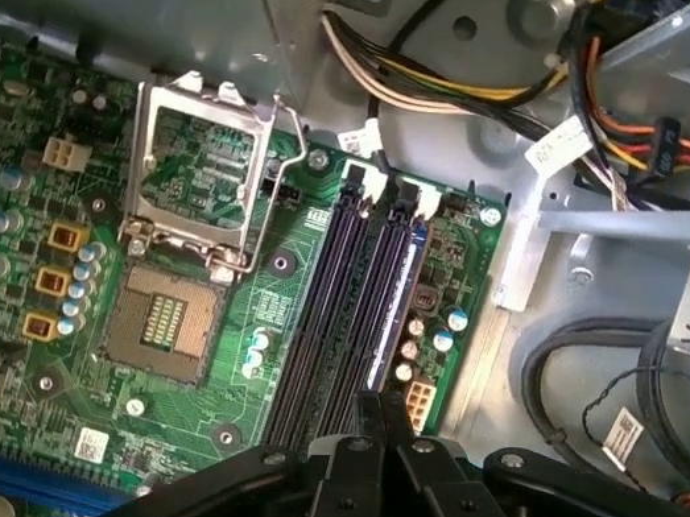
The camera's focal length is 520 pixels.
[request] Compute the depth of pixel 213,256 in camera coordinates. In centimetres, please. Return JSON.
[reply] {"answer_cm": 20.4}
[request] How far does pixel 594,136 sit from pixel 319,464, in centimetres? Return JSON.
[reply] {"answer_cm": 13.5}
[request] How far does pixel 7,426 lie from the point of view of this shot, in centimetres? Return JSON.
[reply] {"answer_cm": 21.0}
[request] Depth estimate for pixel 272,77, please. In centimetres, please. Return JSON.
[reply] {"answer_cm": 15.3}
